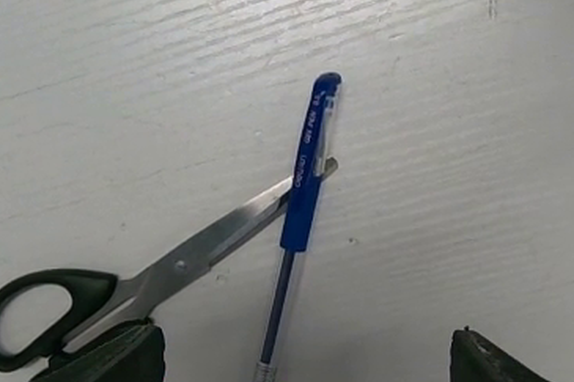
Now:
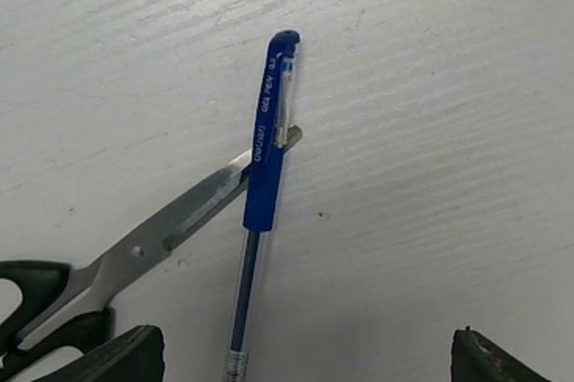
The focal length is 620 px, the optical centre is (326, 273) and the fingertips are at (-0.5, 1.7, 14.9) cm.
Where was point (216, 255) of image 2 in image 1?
[252, 273]
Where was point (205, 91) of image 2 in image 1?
[252, 124]
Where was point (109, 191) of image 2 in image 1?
[159, 209]
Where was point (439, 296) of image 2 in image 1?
[456, 321]
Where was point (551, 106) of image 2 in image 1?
[565, 150]
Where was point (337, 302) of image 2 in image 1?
[362, 323]
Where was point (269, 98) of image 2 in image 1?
[311, 130]
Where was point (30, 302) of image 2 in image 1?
[79, 308]
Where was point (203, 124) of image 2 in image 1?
[249, 153]
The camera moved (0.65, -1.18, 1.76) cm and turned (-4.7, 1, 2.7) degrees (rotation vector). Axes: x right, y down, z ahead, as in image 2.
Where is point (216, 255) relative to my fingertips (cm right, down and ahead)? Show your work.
Same point in image 1: (252, 273)
Lens distortion: small
Without the rotation = (252, 273) rotated by (4.7, -1, -2.7) degrees = (240, 226)
Shift in y = 226 - 255 = -29 px
Pixels from centre = 226 - 273 = -47 px
Depth = (focal length * move down - pixels from centre * move ahead) / shift = (620 * (-1.18) - (-47) * 1.76) / (-29) = (-731.6 - (-82.72)) / (-29) = -648.88 / (-29) = 22.4 cm
Right of the camera = (x - centre x) * depth / focal length = (216 - 326) * 22.4 / 620 = -4.0 cm
Down from the camera = (y - centre y) * depth / focal length = (255 - 273) * 22.4 / 620 = -0.7 cm
From the fingertips = (right, down, depth) - fingertips = (-4.0, -0.7, 22.4) - (-0.5, 1.7, 14.9) = (-3.5, -2.4, 7.5) cm
Would the fingertips close on that exact spot? no
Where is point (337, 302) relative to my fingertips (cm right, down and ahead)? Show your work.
Same point in image 1: (362, 323)
Lens distortion: small
Without the rotation = (362, 323) rotated by (4.7, -1, -2.7) degrees = (352, 271)
Shift in y = 271 - 302 = -31 px
Pixels from centre = 271 - 273 = -2 px
Depth = (focal length * move down - pixels from centre * move ahead) / shift = (620 * (-1.18) - (-2) * 1.76) / (-31) = (-731.6 - (-3.52)) / (-31) = -728.08 / (-31) = 23.5 cm
Right of the camera = (x - centre x) * depth / focal length = (337 - 326) * 23.5 / 620 = 0.4 cm
Down from the camera = (y - centre y) * depth / focal length = (302 - 273) * 23.5 / 620 = 1.1 cm
From the fingertips = (right, down, depth) - fingertips = (0.4, 1.1, 23.5) - (-0.5, 1.7, 14.9) = (0.9, -0.6, 8.6) cm
Would the fingertips close on that exact spot? no
